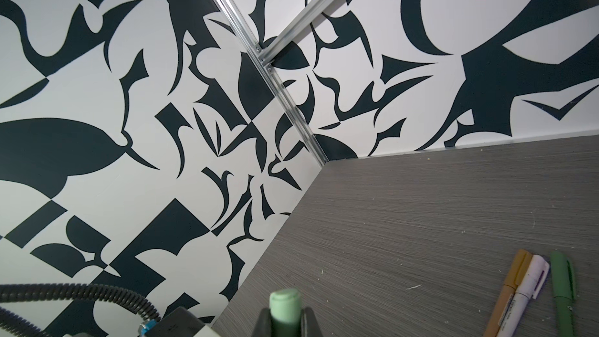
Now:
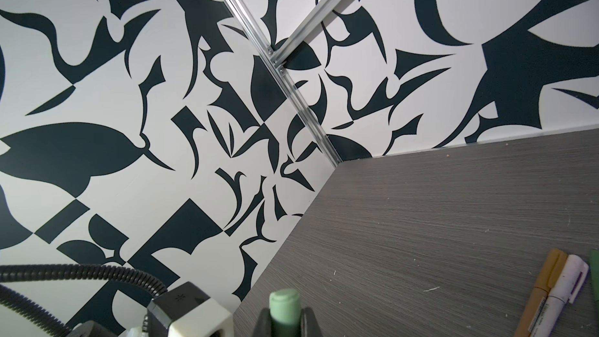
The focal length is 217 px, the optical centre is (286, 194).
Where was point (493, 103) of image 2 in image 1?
[470, 111]
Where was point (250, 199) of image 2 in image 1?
[238, 199]
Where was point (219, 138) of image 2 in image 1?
[206, 136]
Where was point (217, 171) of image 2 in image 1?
[204, 170]
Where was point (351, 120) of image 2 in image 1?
[338, 120]
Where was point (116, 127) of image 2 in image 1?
[95, 124]
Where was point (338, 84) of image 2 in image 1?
[326, 85]
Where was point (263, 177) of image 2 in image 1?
[251, 176]
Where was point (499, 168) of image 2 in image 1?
[475, 173]
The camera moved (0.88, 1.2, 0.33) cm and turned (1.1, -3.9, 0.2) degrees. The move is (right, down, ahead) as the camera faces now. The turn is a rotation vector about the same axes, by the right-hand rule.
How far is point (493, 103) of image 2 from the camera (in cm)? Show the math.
Same point in image 1: (470, 111)
Lens distortion: small
Corrected for the turn = (470, 111) rotated by (-1.1, 3.9, -0.2) degrees = (495, 110)
Parallax in y = 110 - 103 = 7 px, too small to triangulate
Depth by eye ≈ 43.8 cm
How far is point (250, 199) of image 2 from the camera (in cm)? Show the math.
Same point in image 1: (238, 199)
Lens distortion: small
Corrected for the turn = (238, 199) rotated by (-1.1, 3.9, -0.2) degrees = (253, 203)
Parallax in y = 203 - 199 = 4 px, too small to triangulate
Depth by eye ≈ 71.0 cm
